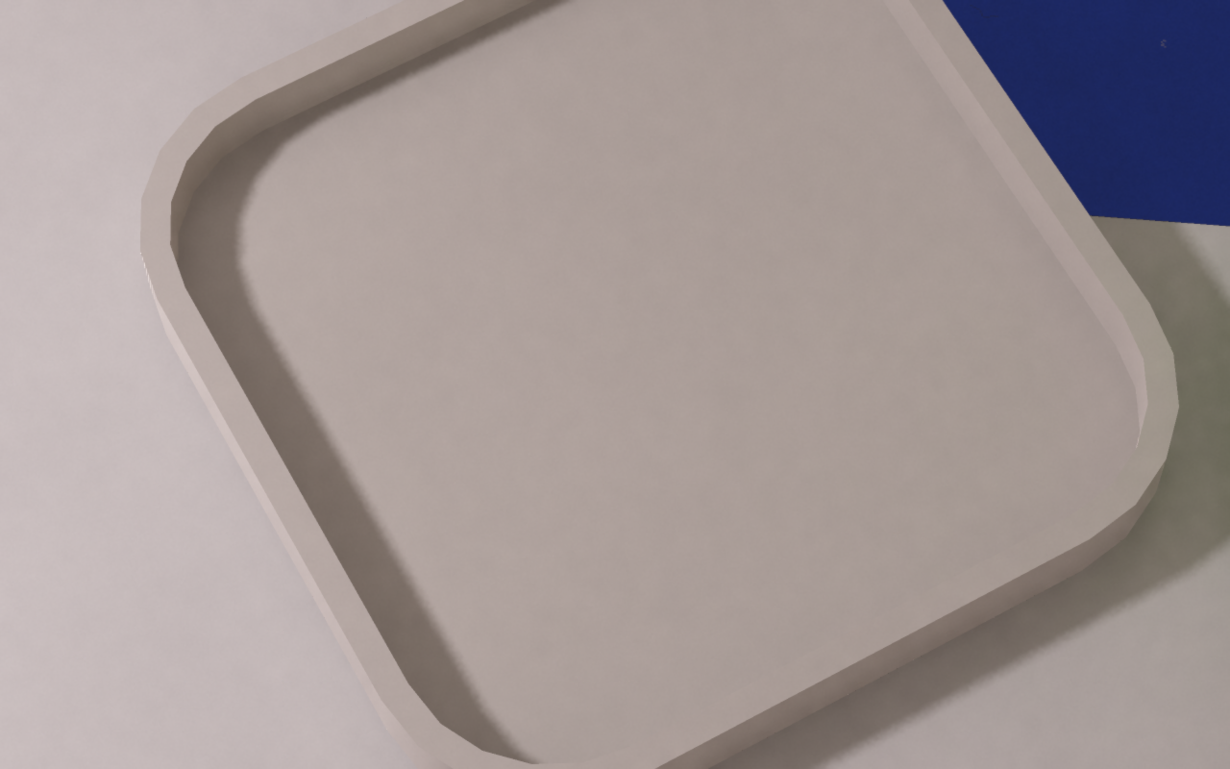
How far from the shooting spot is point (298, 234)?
2.519ft

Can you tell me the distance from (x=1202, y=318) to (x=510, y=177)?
14.3 cm

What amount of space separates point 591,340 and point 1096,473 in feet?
0.341

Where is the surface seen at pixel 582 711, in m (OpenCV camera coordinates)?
(-0.006, 0.063, 0.724)

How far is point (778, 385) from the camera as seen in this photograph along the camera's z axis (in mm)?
753

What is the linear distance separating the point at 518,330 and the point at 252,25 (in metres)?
0.092

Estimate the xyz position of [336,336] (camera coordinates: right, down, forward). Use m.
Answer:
(-0.056, -0.010, 0.758)

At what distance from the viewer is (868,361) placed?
2.477 ft

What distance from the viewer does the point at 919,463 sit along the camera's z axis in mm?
745

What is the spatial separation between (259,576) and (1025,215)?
17.2cm

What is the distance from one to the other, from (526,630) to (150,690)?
0.241 ft

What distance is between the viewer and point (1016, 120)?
2.502ft

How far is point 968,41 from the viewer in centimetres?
77.1

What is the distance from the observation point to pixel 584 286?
76.2cm

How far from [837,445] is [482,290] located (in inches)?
3.10

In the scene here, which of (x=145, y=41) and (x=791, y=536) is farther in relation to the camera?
(x=145, y=41)

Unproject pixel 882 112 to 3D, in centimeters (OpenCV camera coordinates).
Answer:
(5.5, -5.6, 77.9)

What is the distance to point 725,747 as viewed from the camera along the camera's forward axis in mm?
716

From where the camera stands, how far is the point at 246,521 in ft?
2.443
